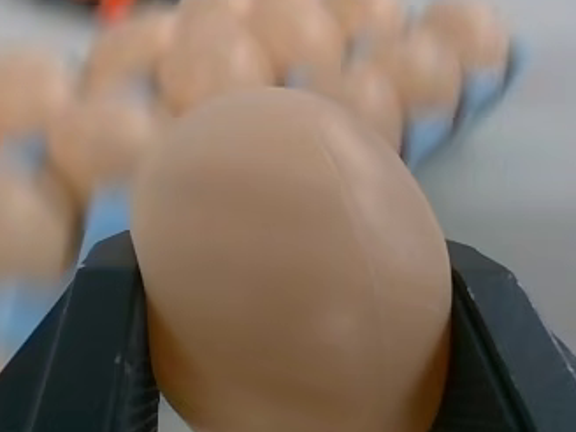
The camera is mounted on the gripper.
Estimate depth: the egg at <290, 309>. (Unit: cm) 7.2
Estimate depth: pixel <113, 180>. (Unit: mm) 192
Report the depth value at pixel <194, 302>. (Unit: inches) 2.9
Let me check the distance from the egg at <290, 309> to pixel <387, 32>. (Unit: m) 0.214
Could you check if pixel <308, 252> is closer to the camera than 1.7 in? No
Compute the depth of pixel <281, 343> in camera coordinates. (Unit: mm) 72
